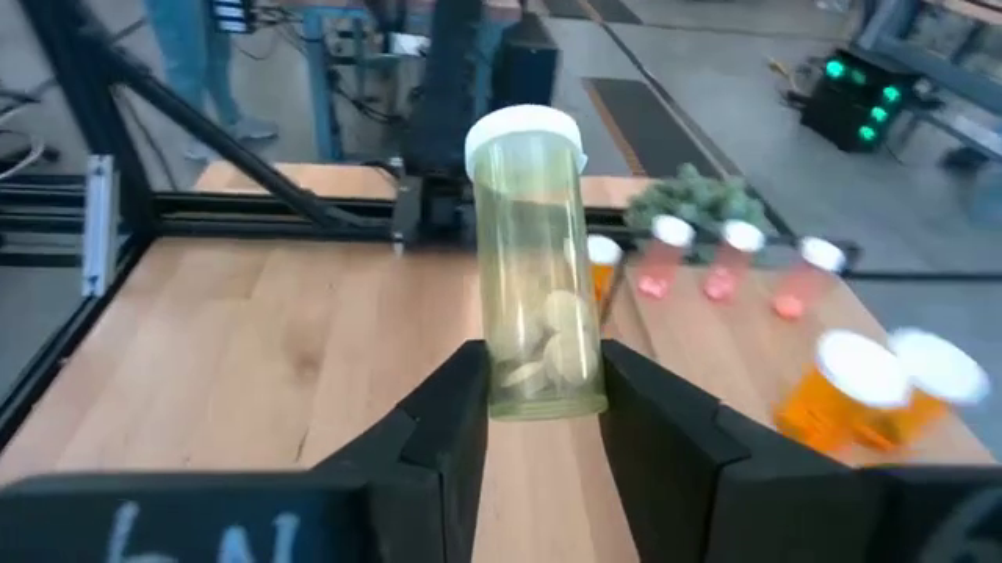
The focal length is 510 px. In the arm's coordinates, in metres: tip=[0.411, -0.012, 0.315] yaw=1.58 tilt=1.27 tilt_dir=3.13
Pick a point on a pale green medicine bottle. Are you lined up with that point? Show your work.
Pale green medicine bottle: at (537, 268)
Going straight down, the gripper lands at: (549, 363)
Gap right in the picture: about -0.005 m
Gap up in the picture: about 0.006 m
Picture right, in the arm's axes = (cos(yaw), sin(yaw)) = (cos(1.58), sin(1.58)) = (-0.009, 1.000)
Picture up, in the arm's axes = (-sin(yaw), cos(yaw)) = (-1.000, -0.009)
Move = gap right * picture right + gap up * picture up = -0.005 * (-0.009, 1.000) + 0.006 * (-1.000, -0.009) = (-0.006, -0.005) m
Target = tip + move = (0.411, -0.012) + (-0.006, -0.005) = (0.405, -0.017) m
Length of the move = sqrt((-0.006)^2 + (-0.005)^2) = 0.008 m
Lined up (within 0.02 m)? 0.008 < 0.02, so yes
